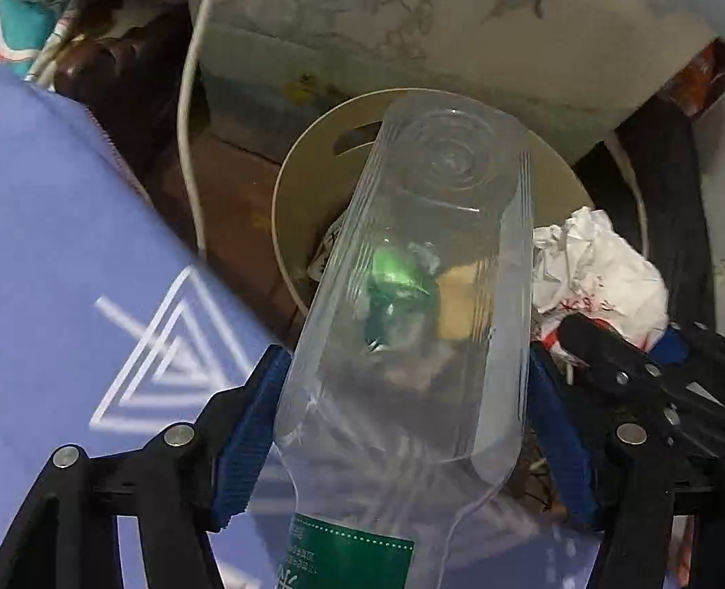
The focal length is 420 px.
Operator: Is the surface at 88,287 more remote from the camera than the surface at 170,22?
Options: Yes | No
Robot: No
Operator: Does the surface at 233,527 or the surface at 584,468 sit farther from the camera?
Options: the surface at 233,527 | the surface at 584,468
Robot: the surface at 233,527
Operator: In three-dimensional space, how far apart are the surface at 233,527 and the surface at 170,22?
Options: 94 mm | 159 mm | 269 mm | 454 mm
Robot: 454 mm
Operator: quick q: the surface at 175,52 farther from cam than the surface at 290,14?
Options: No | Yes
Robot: Yes
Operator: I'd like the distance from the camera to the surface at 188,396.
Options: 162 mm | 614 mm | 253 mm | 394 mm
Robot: 162 mm
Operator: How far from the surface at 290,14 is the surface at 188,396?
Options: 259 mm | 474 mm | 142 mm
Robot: 259 mm
